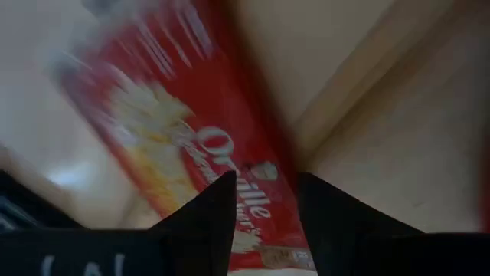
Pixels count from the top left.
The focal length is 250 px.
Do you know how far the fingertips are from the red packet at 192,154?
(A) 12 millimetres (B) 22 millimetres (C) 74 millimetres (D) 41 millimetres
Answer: D
